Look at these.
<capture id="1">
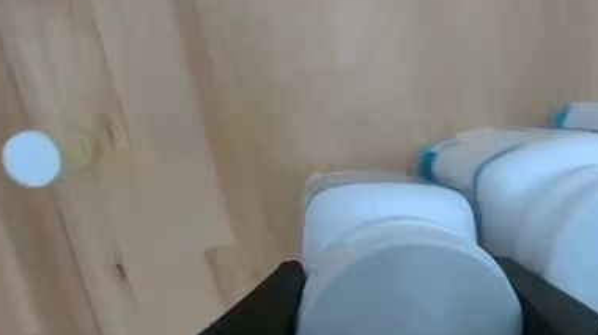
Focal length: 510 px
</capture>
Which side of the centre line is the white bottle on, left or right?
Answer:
right
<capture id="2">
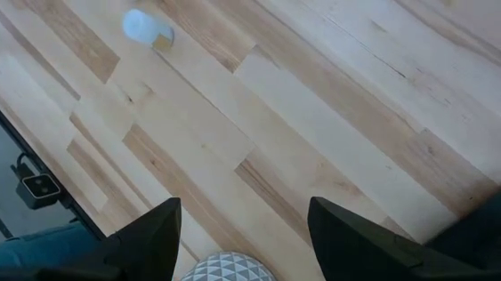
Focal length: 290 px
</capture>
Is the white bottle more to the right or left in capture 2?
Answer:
left
